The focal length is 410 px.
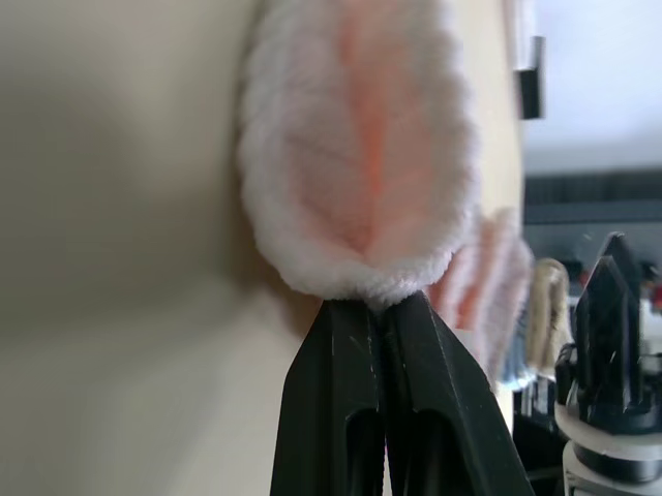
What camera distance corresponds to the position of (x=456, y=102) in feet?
0.301

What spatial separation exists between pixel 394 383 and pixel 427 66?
71 mm

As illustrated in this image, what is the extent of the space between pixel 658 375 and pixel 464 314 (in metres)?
0.134

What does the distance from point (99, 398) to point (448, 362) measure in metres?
0.062

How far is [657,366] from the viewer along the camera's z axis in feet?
0.716

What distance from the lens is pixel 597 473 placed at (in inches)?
9.50

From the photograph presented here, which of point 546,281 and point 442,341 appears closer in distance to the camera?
point 442,341

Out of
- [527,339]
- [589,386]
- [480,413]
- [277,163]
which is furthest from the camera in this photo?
[527,339]

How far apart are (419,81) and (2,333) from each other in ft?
0.309

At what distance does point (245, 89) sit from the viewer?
0.079 meters

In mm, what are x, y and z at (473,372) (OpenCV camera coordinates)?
(23, 20, 67)

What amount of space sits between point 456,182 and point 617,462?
0.242 meters

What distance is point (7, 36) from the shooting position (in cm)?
6.2

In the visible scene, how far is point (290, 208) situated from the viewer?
0.270 feet

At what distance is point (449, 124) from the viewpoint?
91 mm

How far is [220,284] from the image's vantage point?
8.8cm

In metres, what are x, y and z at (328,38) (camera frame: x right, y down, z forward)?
(-0.001, -0.049, 0.093)

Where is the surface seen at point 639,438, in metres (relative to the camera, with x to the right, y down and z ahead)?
(0.168, 0.103, 0.219)

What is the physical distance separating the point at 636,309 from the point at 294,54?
0.205 m

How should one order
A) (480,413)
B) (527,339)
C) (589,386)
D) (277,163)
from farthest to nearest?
1. (527,339)
2. (589,386)
3. (277,163)
4. (480,413)

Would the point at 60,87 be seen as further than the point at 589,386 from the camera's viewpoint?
No

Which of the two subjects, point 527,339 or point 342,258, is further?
point 527,339

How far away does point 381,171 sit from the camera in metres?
0.095
